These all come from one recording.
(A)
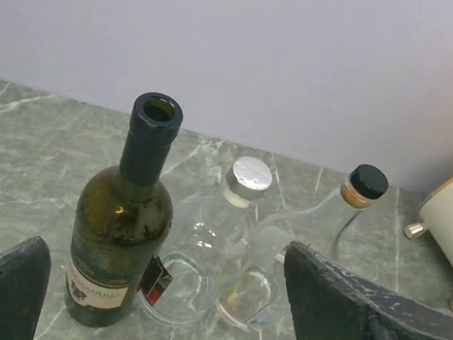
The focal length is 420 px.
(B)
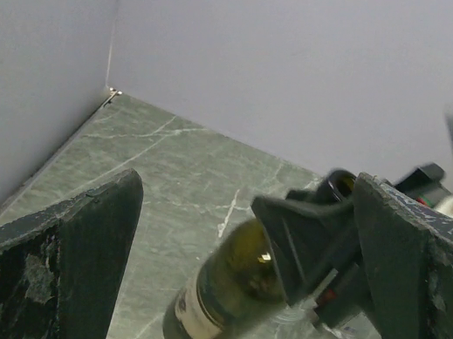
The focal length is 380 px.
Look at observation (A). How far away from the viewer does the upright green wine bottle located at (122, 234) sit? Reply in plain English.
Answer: 12.0 inches from the camera.
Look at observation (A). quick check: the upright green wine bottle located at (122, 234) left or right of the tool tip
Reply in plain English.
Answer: It's left for the upright green wine bottle located at (122, 234).
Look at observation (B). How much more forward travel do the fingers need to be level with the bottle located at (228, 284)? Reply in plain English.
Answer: Something like 0.5 inches.
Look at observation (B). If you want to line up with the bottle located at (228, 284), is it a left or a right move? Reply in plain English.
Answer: Left for the bottle located at (228, 284).
